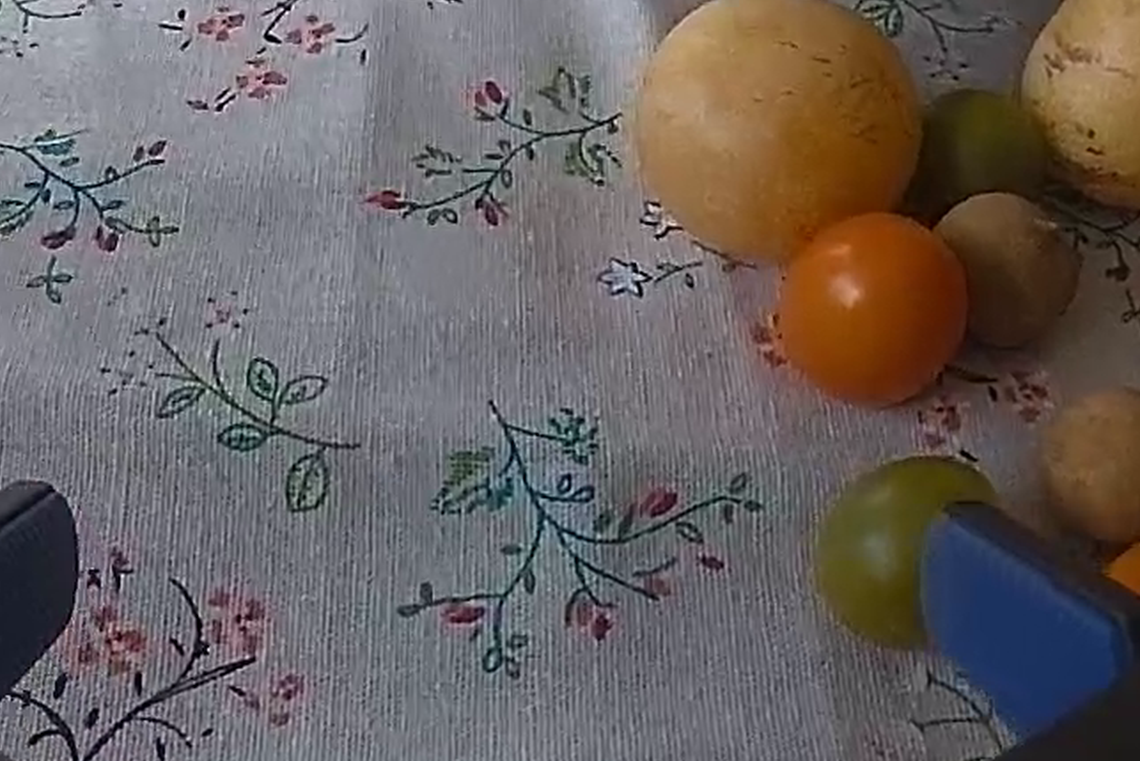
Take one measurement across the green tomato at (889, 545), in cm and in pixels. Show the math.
Real size: about 2.7 cm
Edge pixels: (848, 631), (932, 456)
Apparent size = sqrt((932 - 848)^2 + (631 - 456)^2) = 194 px
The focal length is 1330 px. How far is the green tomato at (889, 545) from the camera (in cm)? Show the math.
Distance = focal length * real size / apparent size = 1330 * 2.7 / 194 = 18.5 cm
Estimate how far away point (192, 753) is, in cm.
17.2
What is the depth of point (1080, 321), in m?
0.217
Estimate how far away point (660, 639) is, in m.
0.184
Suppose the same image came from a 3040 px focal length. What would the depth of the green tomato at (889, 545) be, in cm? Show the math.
Distance = focal length * real size / apparent size = 3040 * 2.7 / 194 = 42.3 cm
